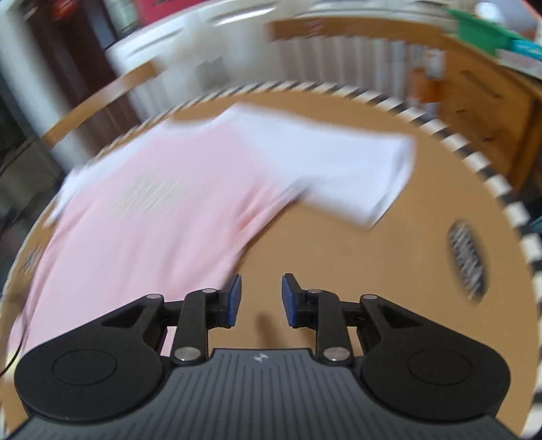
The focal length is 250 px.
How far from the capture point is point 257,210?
0.227m

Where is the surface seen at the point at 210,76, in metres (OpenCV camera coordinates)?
(-0.231, -0.643, 1.005)

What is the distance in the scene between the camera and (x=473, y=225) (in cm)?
16.5

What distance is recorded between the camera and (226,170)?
275 mm

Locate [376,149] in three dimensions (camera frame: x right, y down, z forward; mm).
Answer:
(123, -73, 242)

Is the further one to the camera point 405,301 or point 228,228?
point 228,228

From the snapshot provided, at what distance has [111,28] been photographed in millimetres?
1036

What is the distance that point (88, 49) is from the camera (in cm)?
112.5

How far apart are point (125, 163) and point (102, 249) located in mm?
169

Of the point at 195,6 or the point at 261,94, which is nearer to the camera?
the point at 261,94

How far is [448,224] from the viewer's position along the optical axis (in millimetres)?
174

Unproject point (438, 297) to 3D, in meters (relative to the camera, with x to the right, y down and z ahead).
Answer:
(0.127, 0.057, 0.142)

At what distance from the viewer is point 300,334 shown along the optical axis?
6.12 inches

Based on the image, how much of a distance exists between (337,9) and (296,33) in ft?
1.479

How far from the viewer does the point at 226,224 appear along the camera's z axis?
225 mm

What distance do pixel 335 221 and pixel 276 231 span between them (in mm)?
51

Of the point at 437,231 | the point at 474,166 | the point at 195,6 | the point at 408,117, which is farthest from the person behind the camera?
the point at 195,6

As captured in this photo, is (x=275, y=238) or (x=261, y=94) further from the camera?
(x=261, y=94)

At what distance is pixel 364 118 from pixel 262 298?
10.32 inches

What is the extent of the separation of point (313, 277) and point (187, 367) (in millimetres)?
142

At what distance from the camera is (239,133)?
32.0 centimetres

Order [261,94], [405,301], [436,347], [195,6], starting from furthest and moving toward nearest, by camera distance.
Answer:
[195,6] > [261,94] > [405,301] > [436,347]

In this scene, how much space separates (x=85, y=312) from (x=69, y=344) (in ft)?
0.682
